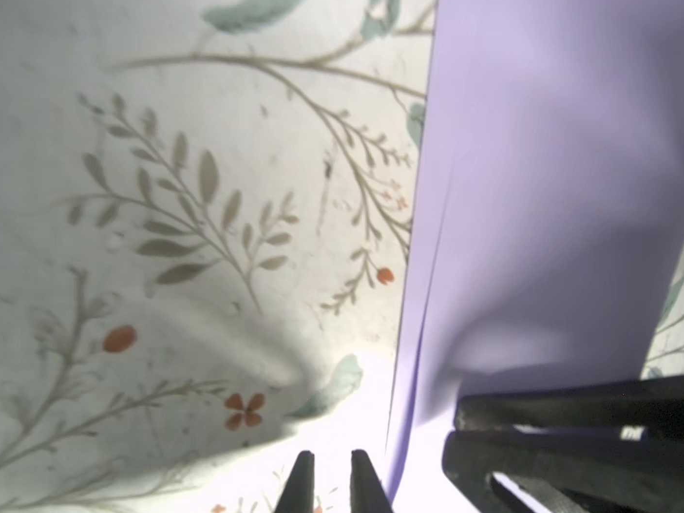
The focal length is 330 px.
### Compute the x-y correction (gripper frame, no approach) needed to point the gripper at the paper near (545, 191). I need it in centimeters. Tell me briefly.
Shift 7.6 centimetres right and 6.2 centimetres up.

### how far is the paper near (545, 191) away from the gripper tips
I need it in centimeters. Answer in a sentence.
Measured at the fingertips, my distance to the paper near (545, 191) is 11.1 centimetres.

